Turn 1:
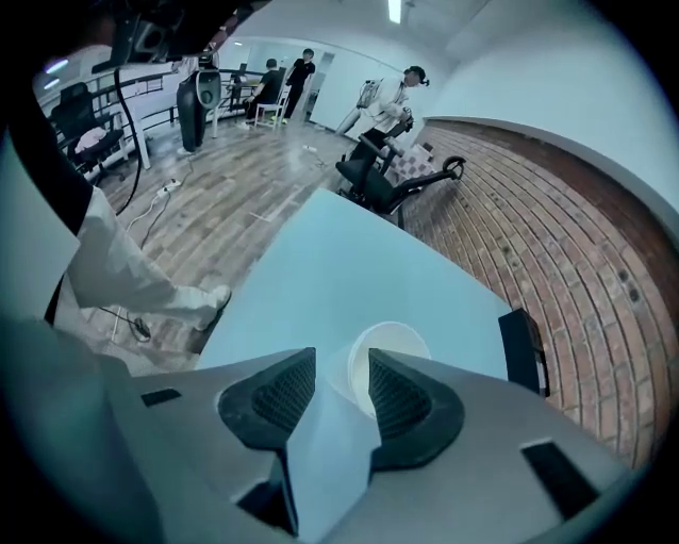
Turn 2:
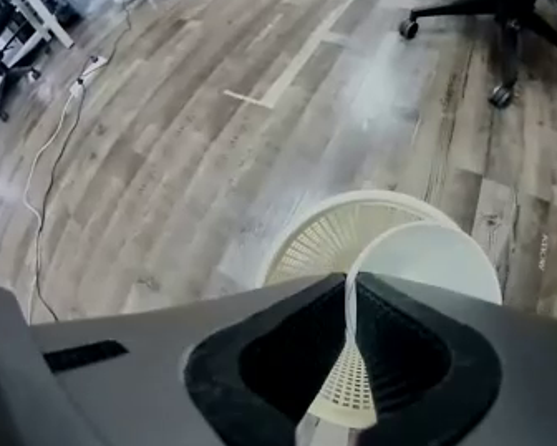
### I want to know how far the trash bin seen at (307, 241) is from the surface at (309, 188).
0.273 m

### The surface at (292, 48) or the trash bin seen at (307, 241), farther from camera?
The surface at (292, 48)

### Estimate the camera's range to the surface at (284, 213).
0.598 m

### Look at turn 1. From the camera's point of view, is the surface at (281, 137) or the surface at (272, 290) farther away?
The surface at (281, 137)

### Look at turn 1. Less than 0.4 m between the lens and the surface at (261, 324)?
Yes

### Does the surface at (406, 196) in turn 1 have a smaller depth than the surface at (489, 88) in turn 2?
No

